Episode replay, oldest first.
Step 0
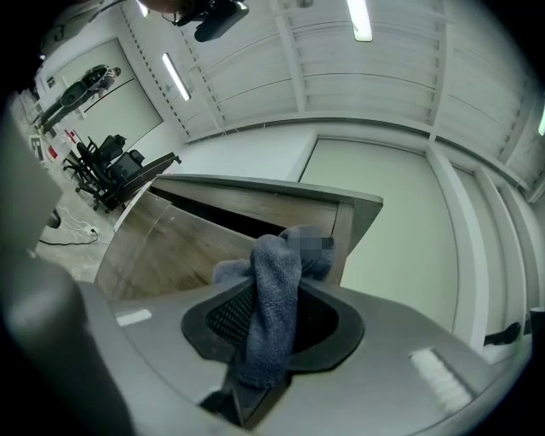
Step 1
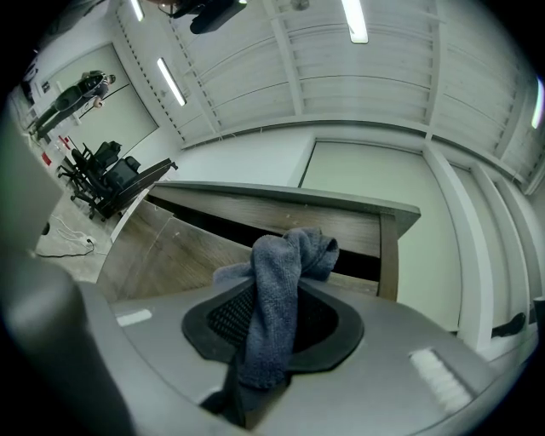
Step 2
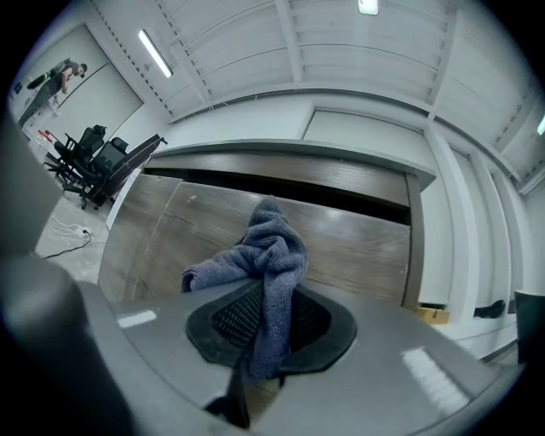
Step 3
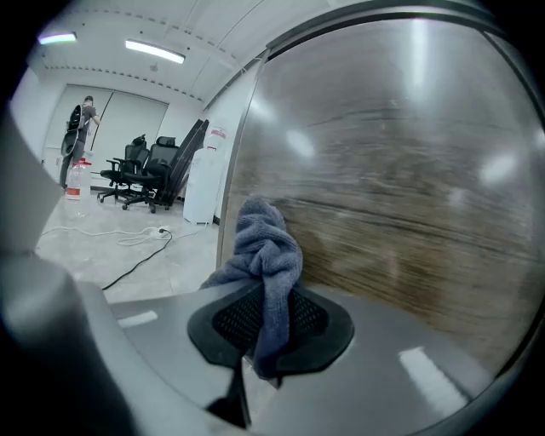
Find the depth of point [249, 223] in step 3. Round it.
About 10 cm.

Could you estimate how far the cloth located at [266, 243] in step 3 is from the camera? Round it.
About 10 cm.

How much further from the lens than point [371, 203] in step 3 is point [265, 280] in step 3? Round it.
About 2 cm.

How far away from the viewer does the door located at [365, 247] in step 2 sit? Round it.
About 10 cm.

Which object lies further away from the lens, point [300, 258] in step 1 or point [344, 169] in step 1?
Point [344, 169] in step 1.

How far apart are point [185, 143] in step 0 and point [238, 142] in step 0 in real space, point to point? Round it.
About 267 cm.

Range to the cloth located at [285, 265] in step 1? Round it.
About 9 cm.

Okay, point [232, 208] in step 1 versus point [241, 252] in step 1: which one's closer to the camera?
Point [241, 252] in step 1.

